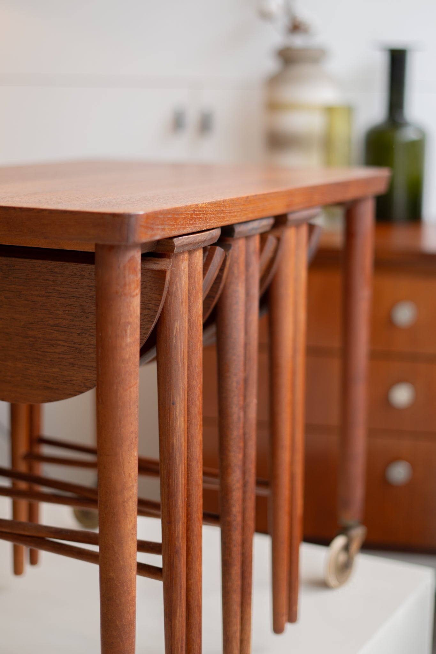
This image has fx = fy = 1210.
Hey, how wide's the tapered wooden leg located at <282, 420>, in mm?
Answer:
20 mm
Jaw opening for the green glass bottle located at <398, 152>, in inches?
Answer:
3.7 in
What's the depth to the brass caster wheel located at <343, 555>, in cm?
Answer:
149.0 cm
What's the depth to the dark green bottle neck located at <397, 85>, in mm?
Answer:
1970 mm
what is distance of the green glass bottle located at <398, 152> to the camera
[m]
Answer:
1.990 m
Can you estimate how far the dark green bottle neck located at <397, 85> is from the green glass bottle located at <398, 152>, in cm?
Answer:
10.7 cm
